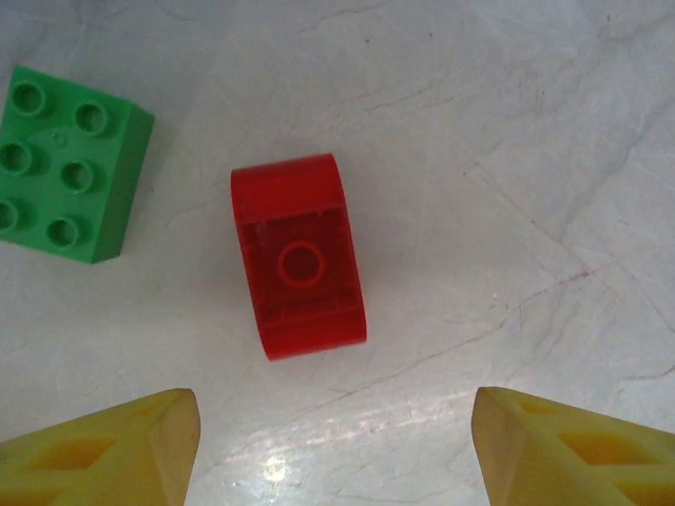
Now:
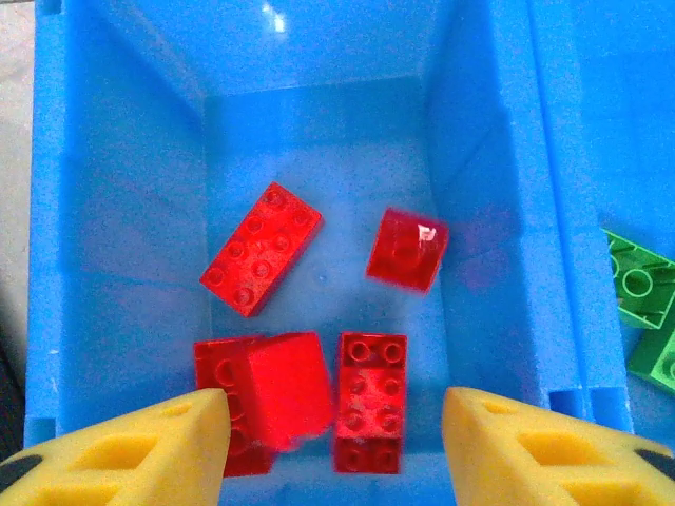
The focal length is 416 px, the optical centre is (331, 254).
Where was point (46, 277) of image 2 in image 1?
out of view
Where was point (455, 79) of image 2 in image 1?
out of view
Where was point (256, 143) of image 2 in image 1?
out of view
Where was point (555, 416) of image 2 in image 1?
on the gripper
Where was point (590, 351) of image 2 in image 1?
out of view
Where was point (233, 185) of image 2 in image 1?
out of view
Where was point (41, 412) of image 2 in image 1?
out of view
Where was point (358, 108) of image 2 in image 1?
out of view
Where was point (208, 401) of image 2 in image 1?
on the gripper
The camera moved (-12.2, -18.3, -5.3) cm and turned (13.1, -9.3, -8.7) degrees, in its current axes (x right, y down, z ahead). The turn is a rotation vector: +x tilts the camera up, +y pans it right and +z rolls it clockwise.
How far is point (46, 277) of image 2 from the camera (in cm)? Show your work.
In image 1: out of view, so can't triangulate
Depth ≈ 12.1 cm
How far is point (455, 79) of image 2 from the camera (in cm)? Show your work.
In image 1: out of view, so can't triangulate
Depth ≈ 16.4 cm
